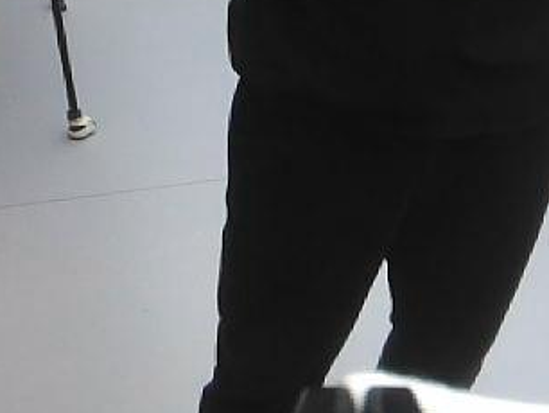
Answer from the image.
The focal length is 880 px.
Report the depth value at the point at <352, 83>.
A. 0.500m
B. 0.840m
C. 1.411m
B
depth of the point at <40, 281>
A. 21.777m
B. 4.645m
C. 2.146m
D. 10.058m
C
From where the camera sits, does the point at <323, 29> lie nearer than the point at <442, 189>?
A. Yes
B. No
A
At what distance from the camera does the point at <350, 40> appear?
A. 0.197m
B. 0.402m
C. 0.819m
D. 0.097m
C
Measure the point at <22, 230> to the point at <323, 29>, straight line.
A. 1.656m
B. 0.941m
A
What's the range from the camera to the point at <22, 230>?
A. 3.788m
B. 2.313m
B
